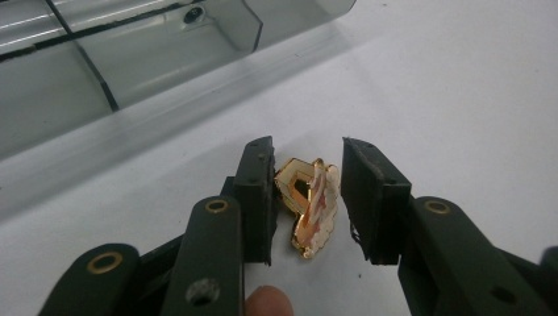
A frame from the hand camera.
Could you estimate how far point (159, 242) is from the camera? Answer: roughly 3.7 inches
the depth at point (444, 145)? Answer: roughly 5.5 inches
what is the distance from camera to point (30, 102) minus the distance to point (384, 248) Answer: roughly 1.1 inches
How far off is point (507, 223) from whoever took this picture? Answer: roughly 5.1 inches
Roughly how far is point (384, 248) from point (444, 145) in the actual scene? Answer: roughly 3.5 inches
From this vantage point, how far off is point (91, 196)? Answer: roughly 3.7 inches
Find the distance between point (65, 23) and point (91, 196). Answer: roughly 2.9 inches
